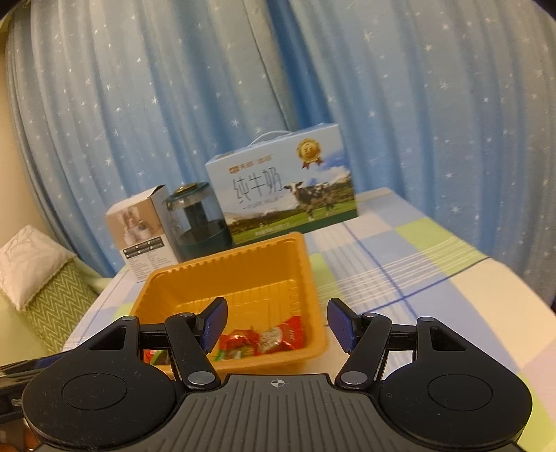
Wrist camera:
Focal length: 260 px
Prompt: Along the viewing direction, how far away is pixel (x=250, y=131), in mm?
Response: It's about 632 millimetres away.

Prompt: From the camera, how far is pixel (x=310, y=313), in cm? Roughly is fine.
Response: It's roughly 26 centimetres from the lens.

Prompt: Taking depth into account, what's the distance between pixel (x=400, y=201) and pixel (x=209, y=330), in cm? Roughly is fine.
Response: I get 57 centimetres.

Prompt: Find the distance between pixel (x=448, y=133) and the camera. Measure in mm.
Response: Somewhere near 566 millimetres.

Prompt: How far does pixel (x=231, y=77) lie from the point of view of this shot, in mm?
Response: 574 millimetres, roughly.

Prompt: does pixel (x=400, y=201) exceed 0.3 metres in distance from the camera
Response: yep

